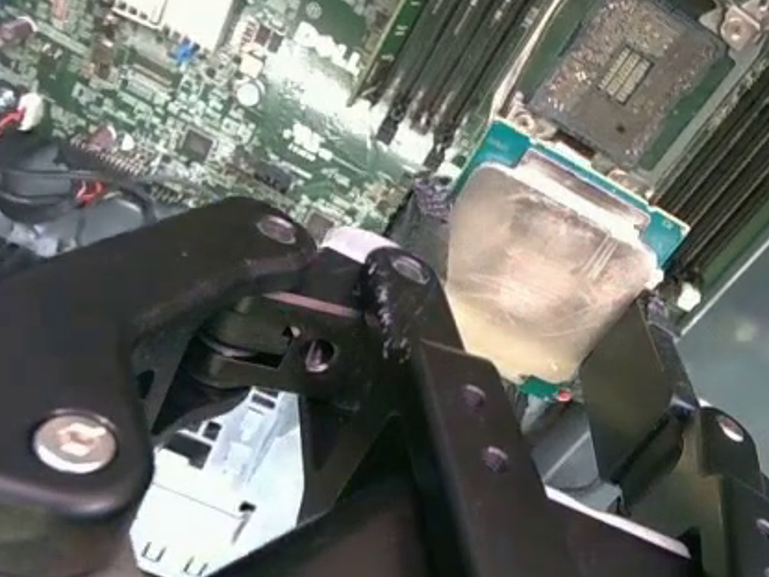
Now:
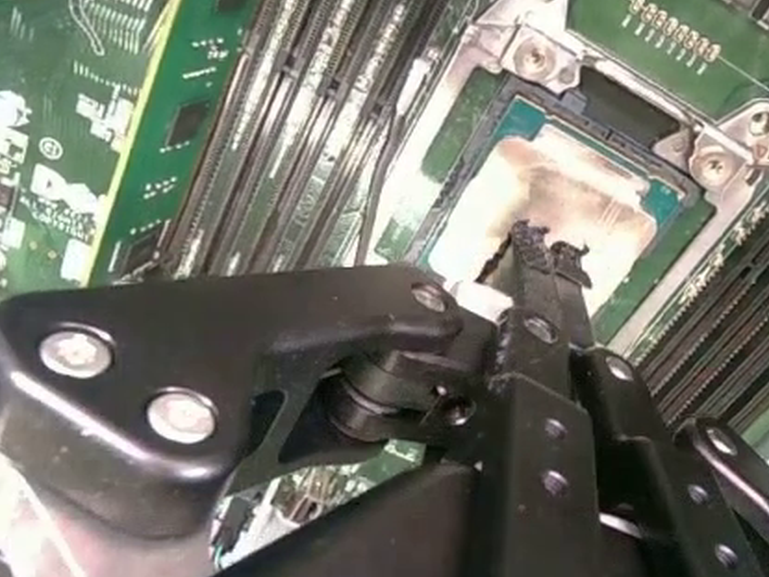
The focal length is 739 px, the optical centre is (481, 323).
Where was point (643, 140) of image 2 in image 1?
[693, 14]
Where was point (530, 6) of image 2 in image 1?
out of view
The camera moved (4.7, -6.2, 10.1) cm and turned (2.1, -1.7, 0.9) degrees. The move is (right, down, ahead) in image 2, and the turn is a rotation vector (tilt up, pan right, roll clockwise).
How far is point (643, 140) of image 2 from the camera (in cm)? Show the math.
Match in image 1: (693, 14)
Lens distortion: small
Without the rotation = (693, 14) rotated by (-2.1, 1.7, -0.9) degrees = (709, 39)
Disparity in y = 39 - 140 = -101 px
Pixels from centre = 39 - 323 = -284 px
Depth = (focal length * move down - pixels from centre * move ahead) / disparity = (739 * (-6.2) - (-284) * 10.1) / (-101) = (-4581.8 - (-2868.4)) / (-101) = -1713.4 / (-101) = 17.0 cm
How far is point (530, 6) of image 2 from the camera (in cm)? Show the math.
Match in image 1: out of view, so can't triangulate
Depth by eye ≈ 14.9 cm
